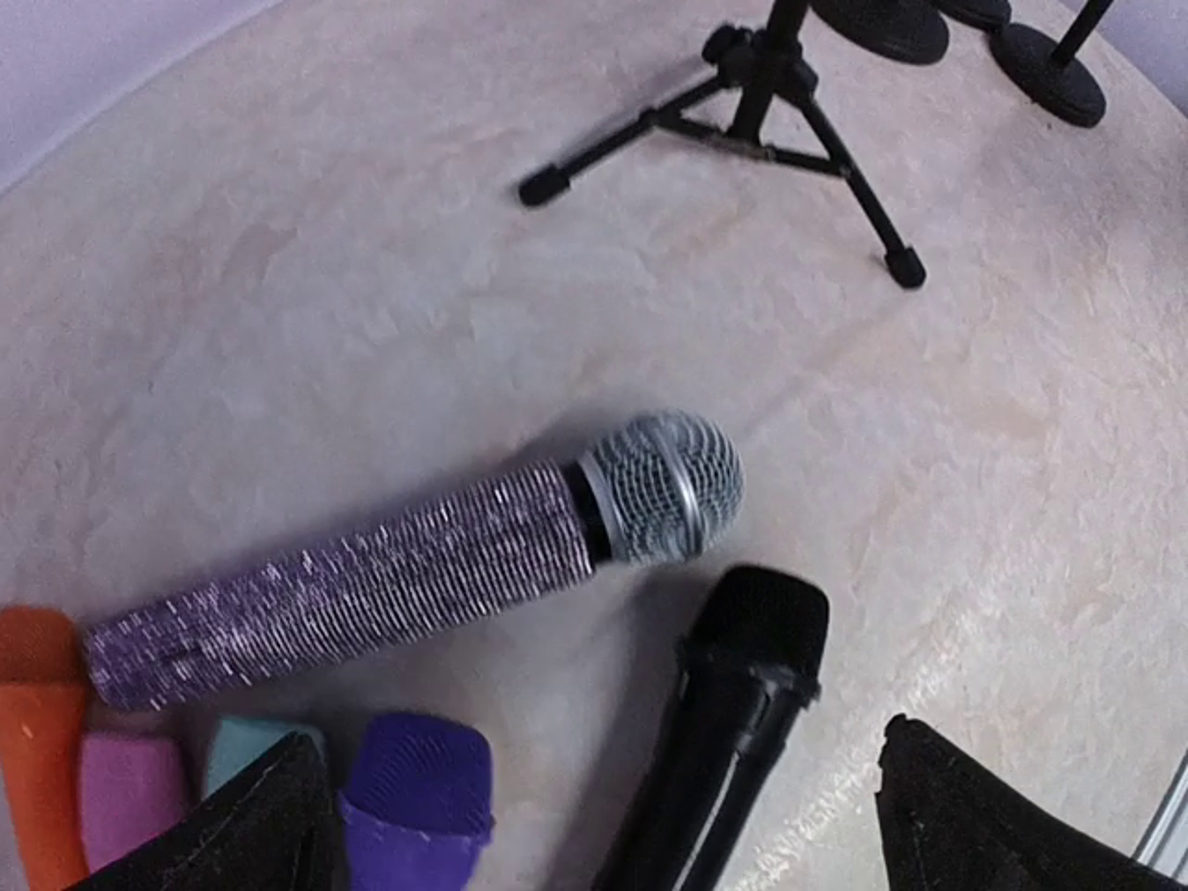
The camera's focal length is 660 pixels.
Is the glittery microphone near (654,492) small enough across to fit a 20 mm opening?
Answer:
no
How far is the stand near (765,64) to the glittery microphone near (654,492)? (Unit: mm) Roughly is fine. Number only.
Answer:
185
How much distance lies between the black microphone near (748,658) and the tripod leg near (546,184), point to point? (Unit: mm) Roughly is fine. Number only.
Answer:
212
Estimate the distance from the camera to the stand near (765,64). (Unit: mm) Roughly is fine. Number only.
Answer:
235
